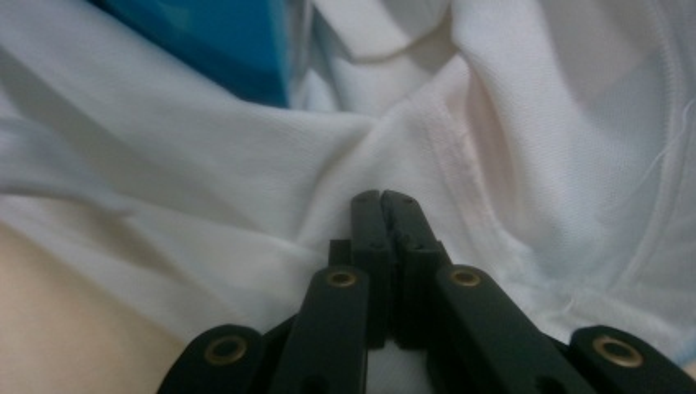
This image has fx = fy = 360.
Q: Pixel (358,217) and pixel (317,314): which of them is farther from the lens?
A: Pixel (358,217).
Q: I want to know how far pixel (235,91) is from the camera. Measure in inches. A rough figure will do.
A: Around 5 in.
Q: What's the depth of pixel (250,189) in this frame? Measure in inches. A rough figure will do.
A: Around 5 in.
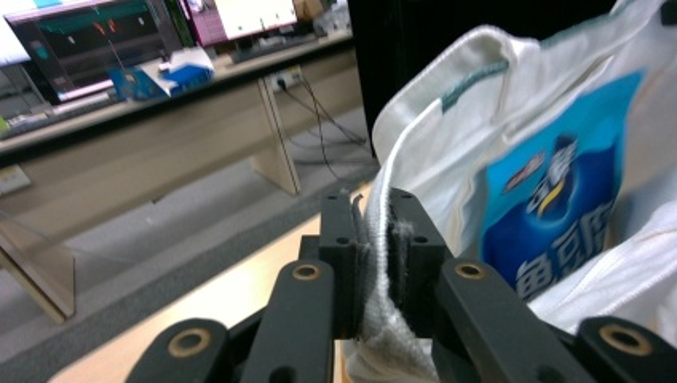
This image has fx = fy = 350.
Q: Pixel (315,35) and pixel (209,82): which of them is farther from the lens?
A: Pixel (315,35).
Q: I want to know how far pixel (222,197) is from the camera. Measure in inches. A rough figure will do.
A: Around 88 in.
Q: What's the depth of pixel (251,150) in this frame? Measure in inches. A rough figure will do.
A: Around 71 in.
